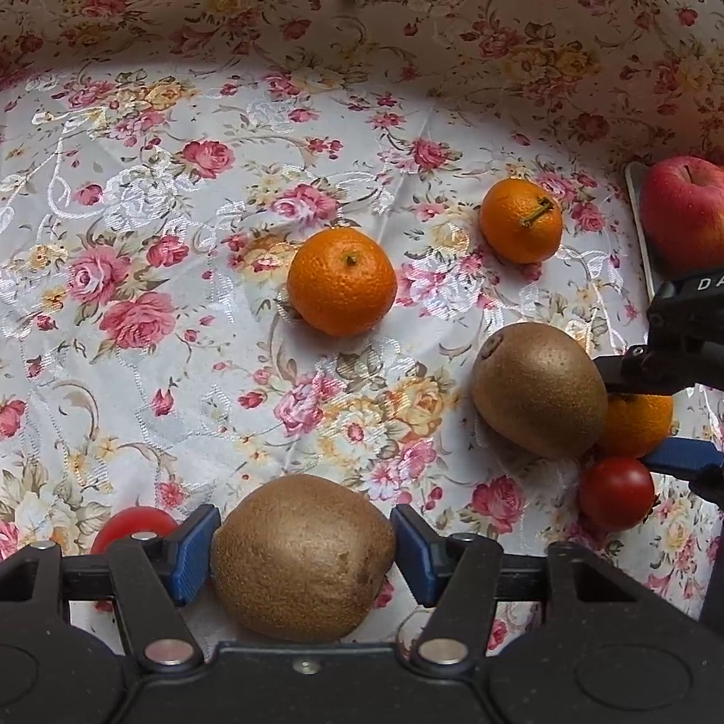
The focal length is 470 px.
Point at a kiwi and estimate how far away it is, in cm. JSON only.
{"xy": [302, 555], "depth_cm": 11.6}
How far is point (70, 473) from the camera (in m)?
0.15
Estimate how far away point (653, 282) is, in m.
0.21
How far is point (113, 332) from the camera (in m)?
0.17
